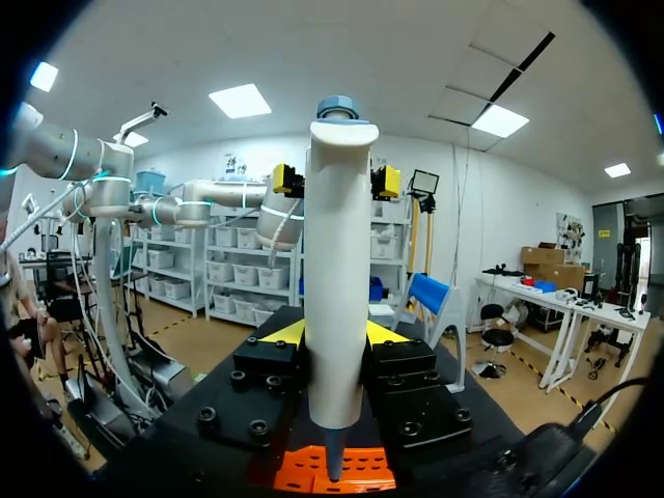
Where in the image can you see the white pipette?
[338,259]

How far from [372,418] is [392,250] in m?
1.887

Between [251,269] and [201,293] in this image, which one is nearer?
[251,269]

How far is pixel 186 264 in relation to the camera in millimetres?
2875

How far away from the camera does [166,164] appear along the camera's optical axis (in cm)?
299.0

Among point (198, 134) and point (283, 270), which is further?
point (198, 134)

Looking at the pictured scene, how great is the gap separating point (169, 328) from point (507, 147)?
5.107m

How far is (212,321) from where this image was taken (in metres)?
2.344

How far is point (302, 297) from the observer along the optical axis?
2243 millimetres

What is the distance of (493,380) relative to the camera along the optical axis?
126.7 centimetres

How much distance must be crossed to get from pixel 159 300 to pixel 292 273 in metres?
2.445

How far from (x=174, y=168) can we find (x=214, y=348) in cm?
316.2

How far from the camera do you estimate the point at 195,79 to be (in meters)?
1.390

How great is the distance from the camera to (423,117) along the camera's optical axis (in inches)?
85.33

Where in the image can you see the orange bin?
(357,467)

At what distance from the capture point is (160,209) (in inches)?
26.85

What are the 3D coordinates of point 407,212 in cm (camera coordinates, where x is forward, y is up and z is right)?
(220.8, 31.9, 74.2)

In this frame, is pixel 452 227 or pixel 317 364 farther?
pixel 452 227

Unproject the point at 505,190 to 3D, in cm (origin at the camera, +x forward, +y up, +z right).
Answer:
(258.8, 81.0, 263.1)
